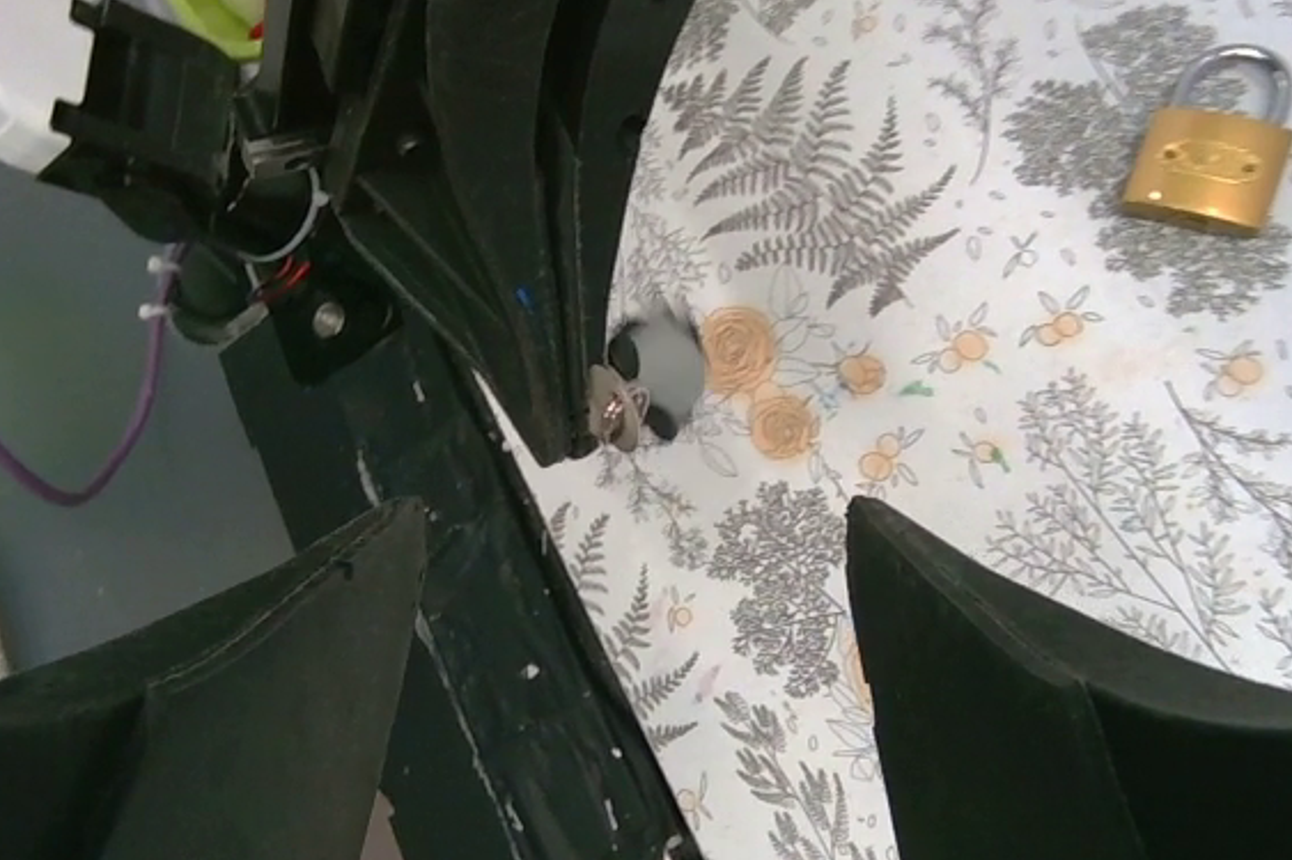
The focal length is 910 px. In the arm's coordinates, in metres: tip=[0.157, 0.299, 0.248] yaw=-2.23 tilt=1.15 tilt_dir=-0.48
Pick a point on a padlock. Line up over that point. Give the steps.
Padlock: at (1208, 166)
Going straight down, the gripper lands at: (851, 583)
Error right in the image: about 0.139 m
Error up in the image: about 0.146 m
Image right, in the arm's axes = (cos(yaw), sin(yaw)) = (cos(-2.23), sin(-2.23)) = (-0.612, -0.790)
Image up, in the arm's axes = (-sin(yaw), cos(yaw)) = (0.790, -0.612)
Move = error right * image right + error up * image up = 0.139 * (-0.612, -0.790) + 0.146 * (0.790, -0.612) = (0.030, -0.199) m
Target = tip + move = (0.157, 0.299) + (0.030, -0.199) = (0.187, 0.100) m
Distance to move = sqrt(0.030^2 + (-0.199)^2) = 0.201 m
Lined up before the move (within 0.02 m)? 0.201 >= 0.02, so no
